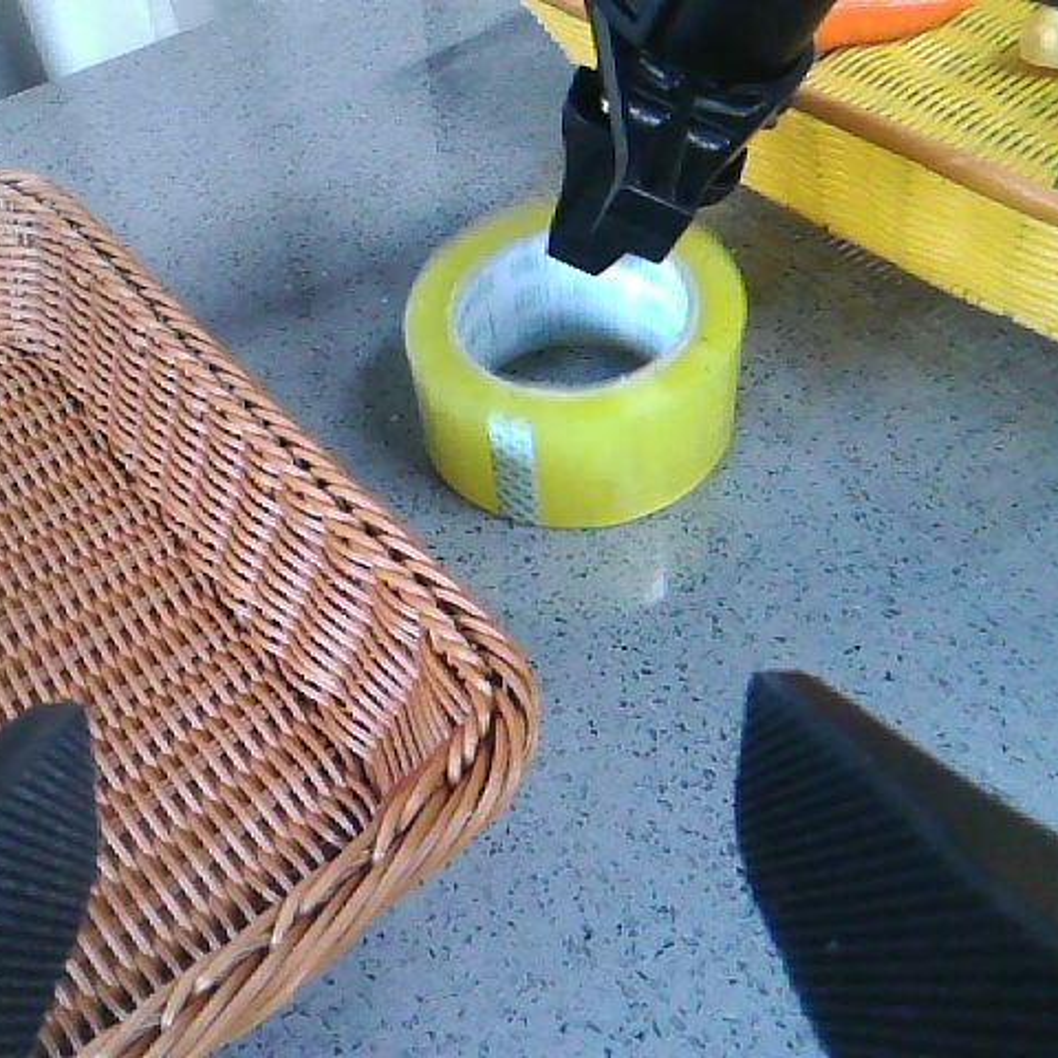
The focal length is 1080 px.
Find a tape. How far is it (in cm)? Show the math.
Location: (602, 452)
Edge pixels: (408, 349), (734, 384)
Apparent size = √((734 − 408)² + (384 − 349)²) = 328 px
Real size ≈ 10.6 cm
Distance from the camera = focal length × real size ÷ apparent size = 1080 × 10.6 ÷ 328 = 34.9 cm
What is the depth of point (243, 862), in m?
0.278
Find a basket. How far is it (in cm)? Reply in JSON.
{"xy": [18, 494], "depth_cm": 38.0}
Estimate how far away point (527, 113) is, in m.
0.543
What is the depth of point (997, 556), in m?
0.327
